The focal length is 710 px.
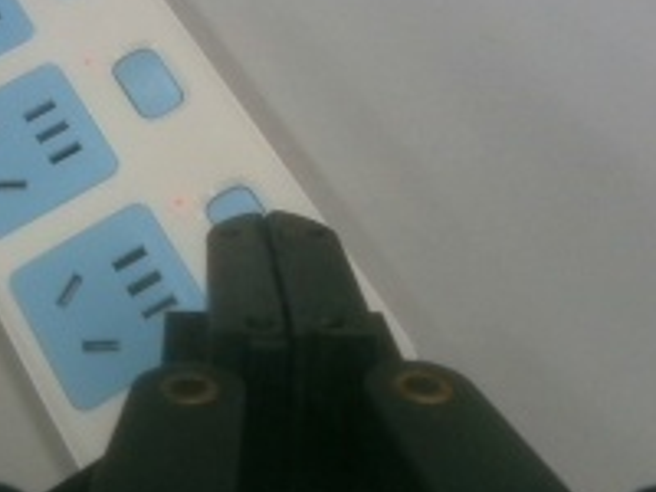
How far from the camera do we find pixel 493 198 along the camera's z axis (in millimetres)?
198

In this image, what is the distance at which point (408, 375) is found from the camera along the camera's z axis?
78mm

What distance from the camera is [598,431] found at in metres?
0.185

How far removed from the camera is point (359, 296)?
9.3cm

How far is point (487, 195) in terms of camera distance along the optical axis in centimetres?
19.8

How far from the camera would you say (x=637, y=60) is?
0.219 metres

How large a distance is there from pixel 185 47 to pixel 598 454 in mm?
137

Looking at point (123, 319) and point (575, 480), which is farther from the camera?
point (575, 480)

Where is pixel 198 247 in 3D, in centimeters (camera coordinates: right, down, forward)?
(-2.8, 0.0, 15.1)

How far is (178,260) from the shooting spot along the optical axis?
0.489 feet

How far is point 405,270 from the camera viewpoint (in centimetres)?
18.8

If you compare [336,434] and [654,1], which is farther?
[654,1]

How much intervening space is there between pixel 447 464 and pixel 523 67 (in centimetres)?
16.9

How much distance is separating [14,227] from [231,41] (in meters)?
0.087

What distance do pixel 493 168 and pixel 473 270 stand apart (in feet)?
0.097

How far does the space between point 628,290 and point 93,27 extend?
0.149 meters

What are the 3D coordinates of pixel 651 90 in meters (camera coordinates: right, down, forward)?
(0.089, -0.044, 0.216)

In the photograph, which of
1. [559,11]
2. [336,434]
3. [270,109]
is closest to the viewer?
[336,434]

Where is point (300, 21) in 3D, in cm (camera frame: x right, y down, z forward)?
(-0.8, -6.5, 20.6)

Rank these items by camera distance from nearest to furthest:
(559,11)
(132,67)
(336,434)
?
(336,434), (132,67), (559,11)

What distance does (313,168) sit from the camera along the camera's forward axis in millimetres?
192

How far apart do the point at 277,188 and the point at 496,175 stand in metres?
0.070

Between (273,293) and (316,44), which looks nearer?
(273,293)
